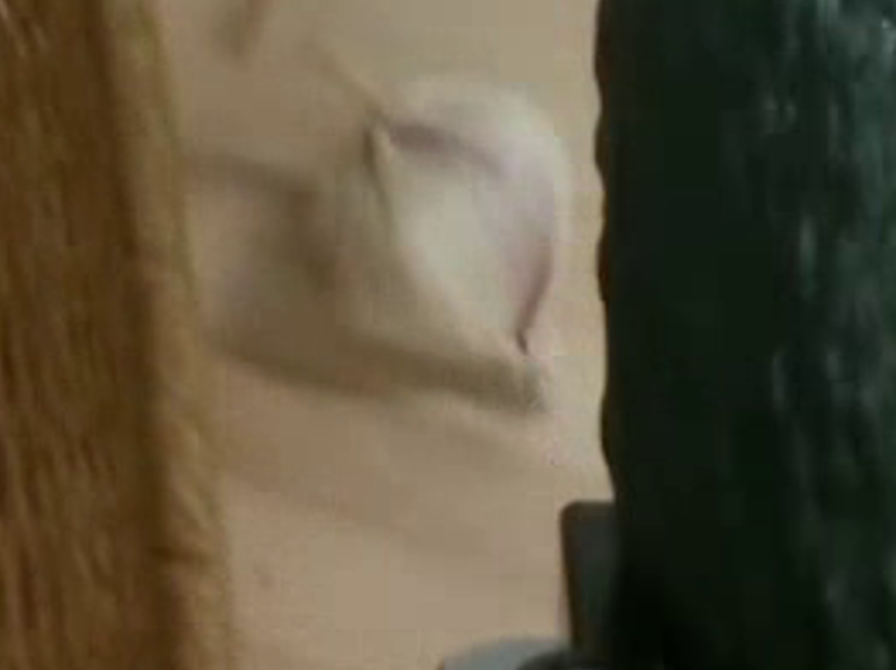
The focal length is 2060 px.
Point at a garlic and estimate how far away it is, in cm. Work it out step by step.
Location: (439, 220)
Edge pixels: (420, 378), (457, 79)
Apparent size = sqrt((457 - 420)^2 + (378 - 79)^2) = 301 px
Real size: about 5.4 cm
Depth = focal length * real size / apparent size = 2060 * 5.4 / 301 = 37.0 cm
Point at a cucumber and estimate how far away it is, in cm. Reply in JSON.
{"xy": [822, 15], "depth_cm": 13.8}
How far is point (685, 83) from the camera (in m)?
0.143
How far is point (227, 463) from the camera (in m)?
0.366
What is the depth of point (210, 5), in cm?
38.3
